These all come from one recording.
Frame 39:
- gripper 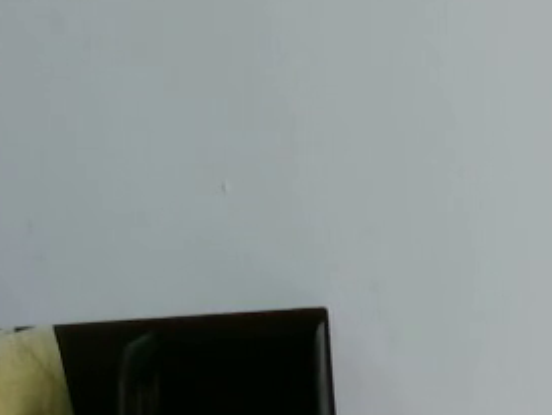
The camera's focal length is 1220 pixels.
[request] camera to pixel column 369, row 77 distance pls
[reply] 0.573m from the camera.
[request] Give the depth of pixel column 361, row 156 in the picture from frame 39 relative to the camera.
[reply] Somewhere near 0.574m.
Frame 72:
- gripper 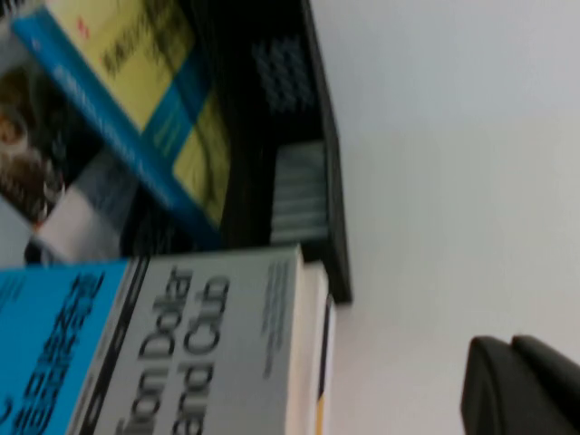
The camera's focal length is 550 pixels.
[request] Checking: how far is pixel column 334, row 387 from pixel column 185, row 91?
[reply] 0.287m
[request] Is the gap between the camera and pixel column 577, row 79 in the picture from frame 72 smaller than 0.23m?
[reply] no
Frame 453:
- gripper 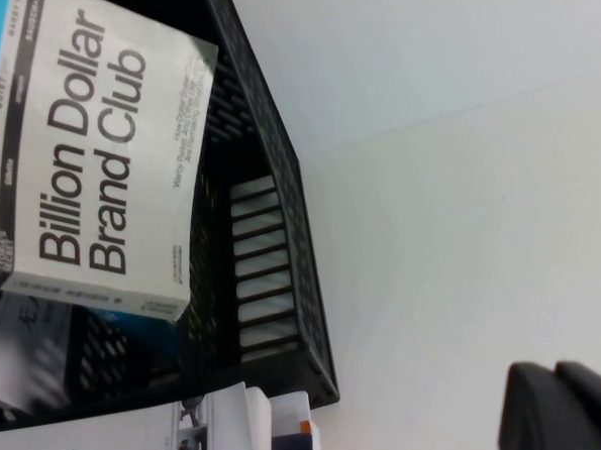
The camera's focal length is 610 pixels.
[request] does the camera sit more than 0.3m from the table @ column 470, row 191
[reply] yes
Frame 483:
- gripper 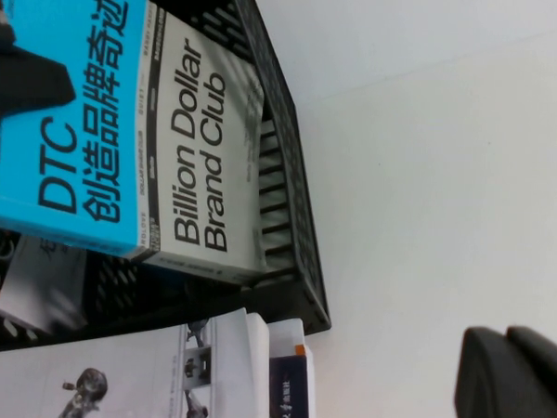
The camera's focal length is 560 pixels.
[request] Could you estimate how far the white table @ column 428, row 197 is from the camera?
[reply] 0.490m from the camera.
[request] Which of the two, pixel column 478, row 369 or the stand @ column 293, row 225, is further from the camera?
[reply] The stand @ column 293, row 225 is deeper.
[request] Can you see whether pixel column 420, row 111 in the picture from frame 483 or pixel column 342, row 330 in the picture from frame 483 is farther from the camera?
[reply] Pixel column 420, row 111 in the picture from frame 483 is farther.
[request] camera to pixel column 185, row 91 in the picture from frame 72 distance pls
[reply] Looks like 0.495m.
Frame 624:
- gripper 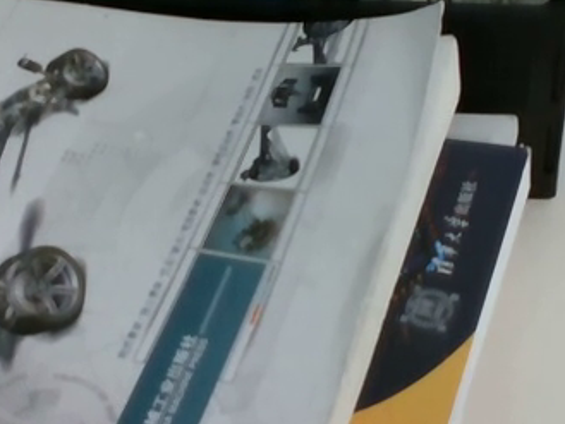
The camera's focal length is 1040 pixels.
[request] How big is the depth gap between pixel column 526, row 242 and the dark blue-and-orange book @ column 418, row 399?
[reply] Something like 0.121m.
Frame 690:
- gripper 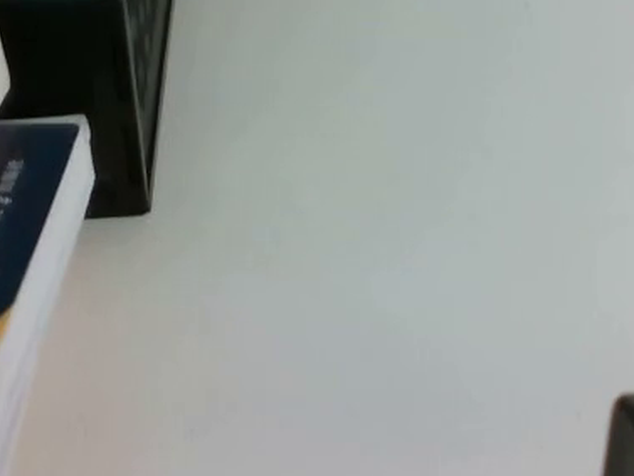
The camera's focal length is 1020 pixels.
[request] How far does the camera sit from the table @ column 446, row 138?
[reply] Looks like 0.399m.
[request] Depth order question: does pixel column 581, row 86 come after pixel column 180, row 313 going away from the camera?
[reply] yes
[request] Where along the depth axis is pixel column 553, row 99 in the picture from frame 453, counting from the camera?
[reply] 0.561m, roughly.
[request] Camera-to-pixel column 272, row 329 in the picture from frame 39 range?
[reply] Roughly 0.581m.
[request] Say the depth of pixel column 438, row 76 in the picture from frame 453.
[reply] About 0.551m.
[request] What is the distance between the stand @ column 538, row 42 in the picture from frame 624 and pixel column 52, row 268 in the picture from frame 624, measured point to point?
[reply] ~0.172m
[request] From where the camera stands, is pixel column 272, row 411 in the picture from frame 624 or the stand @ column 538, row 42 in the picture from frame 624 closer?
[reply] Pixel column 272, row 411 in the picture from frame 624 is in front.
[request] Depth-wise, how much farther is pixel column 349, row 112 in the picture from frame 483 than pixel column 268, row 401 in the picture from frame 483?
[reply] Around 0.213m deeper.
